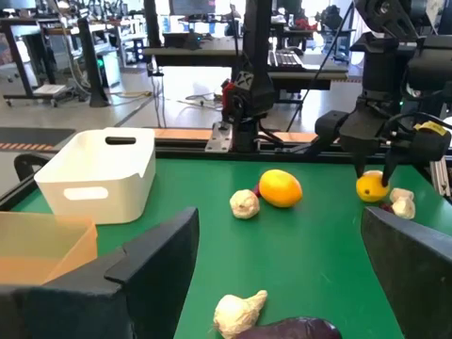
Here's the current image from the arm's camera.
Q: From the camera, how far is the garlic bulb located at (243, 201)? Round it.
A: I'd estimate 46 centimetres.
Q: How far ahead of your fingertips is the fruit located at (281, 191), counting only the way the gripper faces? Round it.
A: Approximately 35 centimetres.
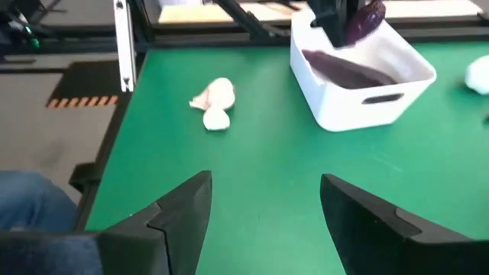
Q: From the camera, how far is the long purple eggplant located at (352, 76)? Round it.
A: I'd estimate 37 centimetres.
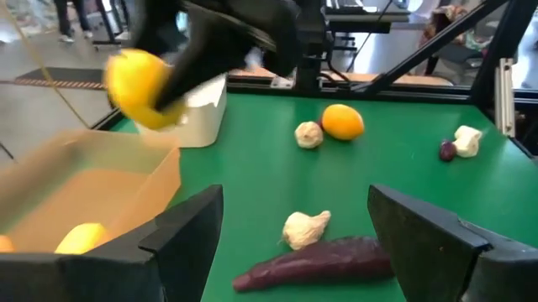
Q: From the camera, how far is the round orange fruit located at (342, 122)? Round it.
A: I'd estimate 45 centimetres.
